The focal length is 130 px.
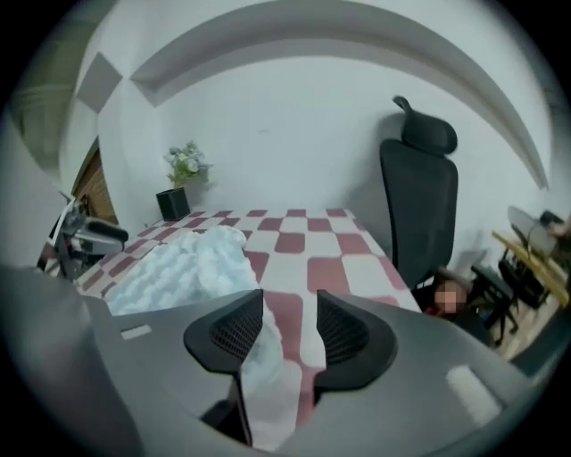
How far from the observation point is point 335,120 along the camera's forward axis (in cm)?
38.6

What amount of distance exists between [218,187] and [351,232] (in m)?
0.542

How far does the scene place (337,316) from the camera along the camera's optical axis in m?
0.076

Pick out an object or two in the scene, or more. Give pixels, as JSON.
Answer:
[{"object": "towel", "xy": [177, 267]}]

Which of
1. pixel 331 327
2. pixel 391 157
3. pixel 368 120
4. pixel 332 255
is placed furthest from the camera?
pixel 368 120

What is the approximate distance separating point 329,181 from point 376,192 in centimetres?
19.9

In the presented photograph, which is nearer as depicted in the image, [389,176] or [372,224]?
[389,176]

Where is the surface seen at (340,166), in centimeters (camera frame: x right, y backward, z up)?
(20.0, -45.5, 21.6)

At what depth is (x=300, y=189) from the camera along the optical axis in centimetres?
51.0

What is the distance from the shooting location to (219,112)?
40.2 cm

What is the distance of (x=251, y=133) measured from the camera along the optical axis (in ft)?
1.428

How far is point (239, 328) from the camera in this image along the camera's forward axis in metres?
0.075

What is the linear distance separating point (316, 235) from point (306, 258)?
0.293 feet

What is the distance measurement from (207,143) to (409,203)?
74.8 cm

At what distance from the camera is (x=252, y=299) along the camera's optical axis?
0.308ft

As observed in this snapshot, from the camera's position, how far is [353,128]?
0.388 m

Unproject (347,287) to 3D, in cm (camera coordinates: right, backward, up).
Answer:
(9.2, -18.2, -9.5)

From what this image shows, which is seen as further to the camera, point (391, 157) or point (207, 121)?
point (207, 121)
